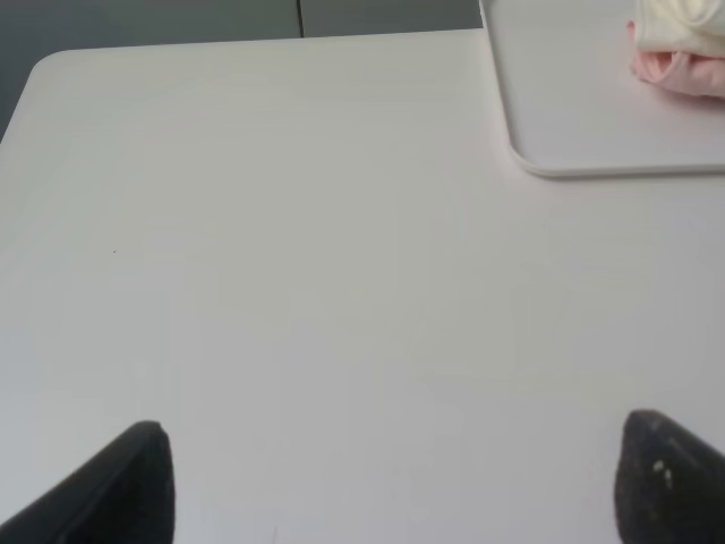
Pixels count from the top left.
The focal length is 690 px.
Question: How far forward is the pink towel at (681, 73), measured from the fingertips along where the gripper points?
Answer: 0.387 meters

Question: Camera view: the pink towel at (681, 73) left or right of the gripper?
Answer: Right

